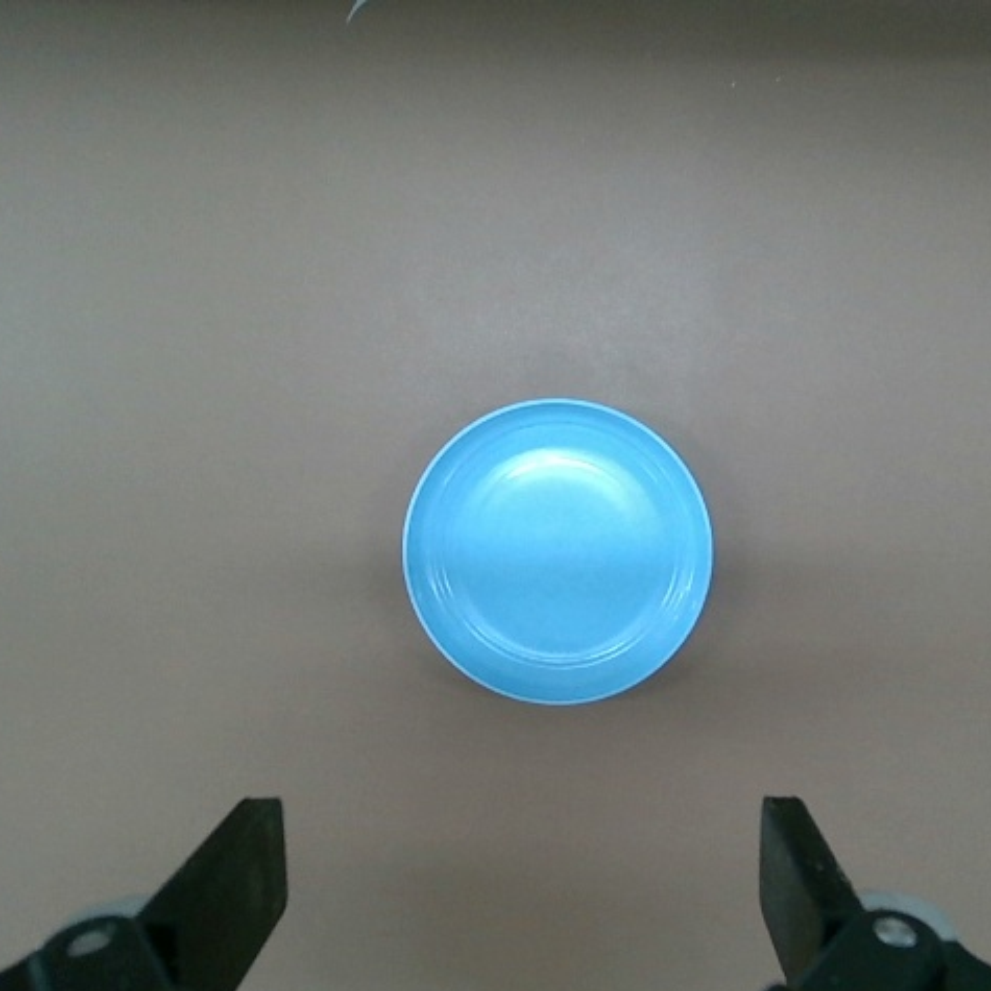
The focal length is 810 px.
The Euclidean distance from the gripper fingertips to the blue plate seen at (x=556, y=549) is 370 millimeters.
